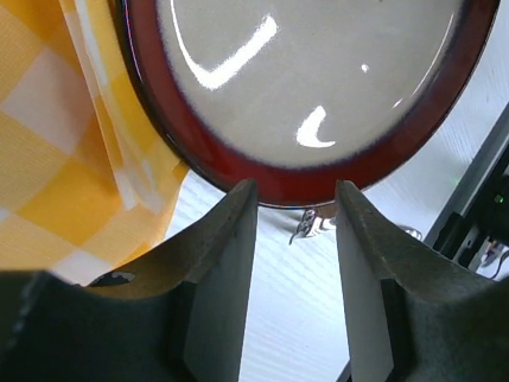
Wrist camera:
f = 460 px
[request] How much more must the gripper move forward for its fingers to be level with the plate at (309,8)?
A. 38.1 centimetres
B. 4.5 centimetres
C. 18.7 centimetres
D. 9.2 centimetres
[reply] D. 9.2 centimetres
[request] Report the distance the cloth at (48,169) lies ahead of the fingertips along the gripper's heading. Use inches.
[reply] 0.4 inches
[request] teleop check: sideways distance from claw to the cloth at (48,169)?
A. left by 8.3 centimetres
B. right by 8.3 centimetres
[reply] A. left by 8.3 centimetres
